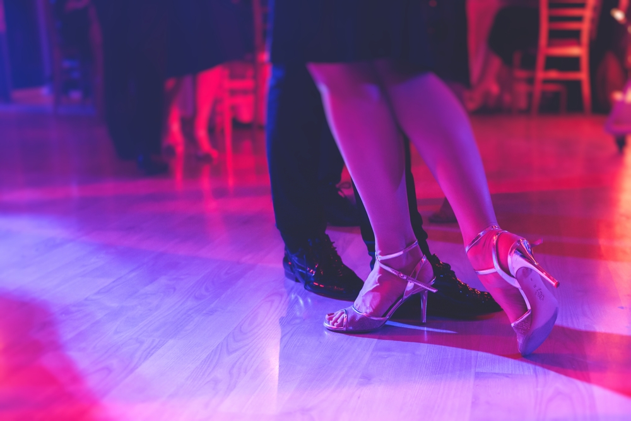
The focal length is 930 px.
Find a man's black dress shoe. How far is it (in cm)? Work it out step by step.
Location: (448, 297)
Endpoints: (370, 266), (499, 305)
Size in the image = √((499 - 370)² + (305 - 266)²) = 135 px
True size ≈ 27.8 cm
Distance from the camera = focal length × true size / size in the image = 930 × 27.8 / 135 = 191.5 cm
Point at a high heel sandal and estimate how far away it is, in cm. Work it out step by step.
Location: (521, 282)
Endpoints: (496, 225), (544, 340)
Size in the image = √((544 - 496)² + (340 - 225)²) = 125 px
True size ≈ 22.4 cm
Distance from the camera = focal length × true size / size in the image = 930 × 22.4 / 125 = 166.7 cm
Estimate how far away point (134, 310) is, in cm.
196.5
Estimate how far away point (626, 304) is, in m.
1.96
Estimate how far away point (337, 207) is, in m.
2.68
